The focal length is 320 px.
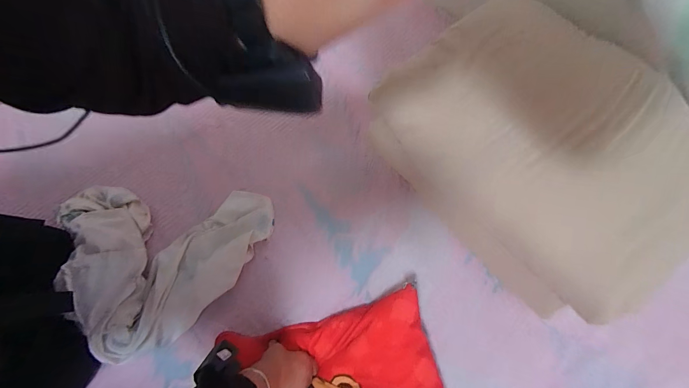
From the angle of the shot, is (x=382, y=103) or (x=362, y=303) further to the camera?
(x=362, y=303)

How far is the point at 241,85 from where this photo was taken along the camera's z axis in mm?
221

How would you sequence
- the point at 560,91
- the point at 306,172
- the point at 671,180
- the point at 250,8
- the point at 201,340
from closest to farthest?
1. the point at 250,8
2. the point at 671,180
3. the point at 560,91
4. the point at 201,340
5. the point at 306,172

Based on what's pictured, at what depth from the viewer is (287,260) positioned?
0.645 meters

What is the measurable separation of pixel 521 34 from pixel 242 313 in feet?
2.336

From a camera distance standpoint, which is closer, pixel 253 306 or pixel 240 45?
pixel 240 45

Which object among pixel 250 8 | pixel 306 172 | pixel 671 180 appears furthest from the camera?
pixel 306 172

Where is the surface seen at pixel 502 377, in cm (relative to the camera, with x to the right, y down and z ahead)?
(28.1, 32.5, 56.3)

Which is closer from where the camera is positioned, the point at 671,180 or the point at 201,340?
the point at 671,180

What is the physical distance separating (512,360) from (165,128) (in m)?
0.861

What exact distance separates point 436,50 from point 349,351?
0.536m

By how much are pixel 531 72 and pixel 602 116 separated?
0.411 feet

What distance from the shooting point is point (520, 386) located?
556 millimetres

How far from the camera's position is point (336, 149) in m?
0.716

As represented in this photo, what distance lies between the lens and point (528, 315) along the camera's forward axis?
595 millimetres

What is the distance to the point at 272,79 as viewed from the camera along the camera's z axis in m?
0.216

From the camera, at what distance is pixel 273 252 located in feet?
2.128

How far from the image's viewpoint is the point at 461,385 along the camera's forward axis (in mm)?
554

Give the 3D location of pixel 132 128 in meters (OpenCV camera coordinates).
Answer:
(-0.477, -0.148, 0.714)

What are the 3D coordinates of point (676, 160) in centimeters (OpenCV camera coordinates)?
(43.4, -4.3, 41.4)

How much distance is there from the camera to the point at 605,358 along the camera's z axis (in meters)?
0.563

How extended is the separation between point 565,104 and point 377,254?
15.89 inches

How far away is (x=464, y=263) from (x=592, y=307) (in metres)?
0.220
